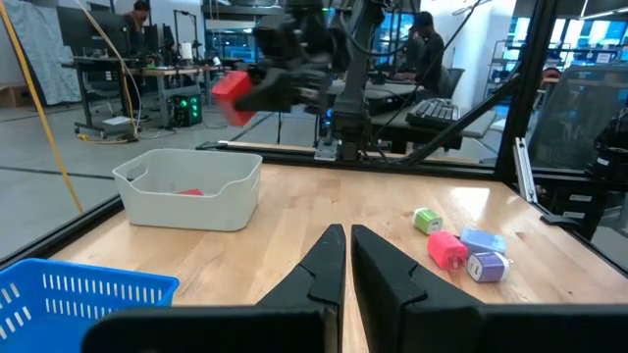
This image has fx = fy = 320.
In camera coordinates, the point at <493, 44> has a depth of 135 in.
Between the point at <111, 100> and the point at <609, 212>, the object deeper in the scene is the point at <111, 100>.
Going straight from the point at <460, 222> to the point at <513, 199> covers 8 in.
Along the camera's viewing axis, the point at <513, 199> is 26 in out.
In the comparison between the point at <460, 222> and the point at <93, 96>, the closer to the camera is the point at <460, 222>.
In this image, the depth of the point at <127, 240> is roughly 18 in.
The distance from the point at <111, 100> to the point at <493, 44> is 175 in.
